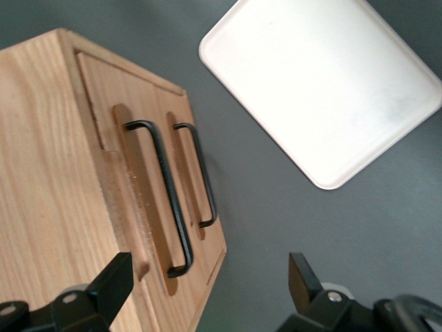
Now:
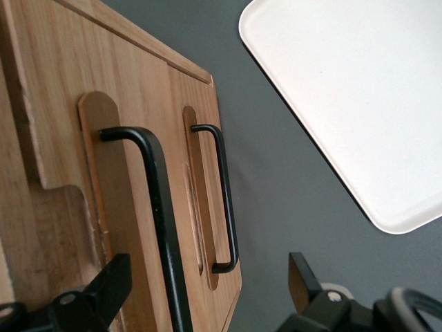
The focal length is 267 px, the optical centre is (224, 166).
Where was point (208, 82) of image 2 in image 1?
[182, 95]
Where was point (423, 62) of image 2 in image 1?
[329, 66]
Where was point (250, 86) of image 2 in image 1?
[213, 94]
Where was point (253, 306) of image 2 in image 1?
[237, 265]
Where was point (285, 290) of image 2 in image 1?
[260, 247]
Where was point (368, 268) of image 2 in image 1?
[317, 218]
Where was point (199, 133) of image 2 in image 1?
[180, 130]
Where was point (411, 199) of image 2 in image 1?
[338, 163]
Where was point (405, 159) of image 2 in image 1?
[329, 134]
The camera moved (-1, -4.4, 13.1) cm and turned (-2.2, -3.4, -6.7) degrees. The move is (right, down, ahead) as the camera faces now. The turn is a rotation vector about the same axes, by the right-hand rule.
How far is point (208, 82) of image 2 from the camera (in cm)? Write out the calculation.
Same point in image 1: (182, 95)
Lens distortion: small
Corrected for the turn = (182, 95) rotated by (2.2, 3.4, 6.7) degrees = (207, 81)
Parallax in x = 207 - 208 = -1 px, too small to triangulate
Depth ≈ 39.3 cm
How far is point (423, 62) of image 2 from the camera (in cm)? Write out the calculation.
Same point in image 1: (329, 66)
Lens distortion: small
Corrected for the turn = (329, 66) rotated by (2.2, 3.4, 6.7) degrees = (362, 66)
Parallax in x = 362 - 423 = -61 px
Pixels from centre = 362 - 224 = 138 px
Depth = (focal length * move right - pixels from centre * move ahead) / parallax = (267 * (-1) - 138 * 13.1) / (-61) = (-267 - 1807.8) / (-61) = -2074.8 / (-61) = 34.0 cm
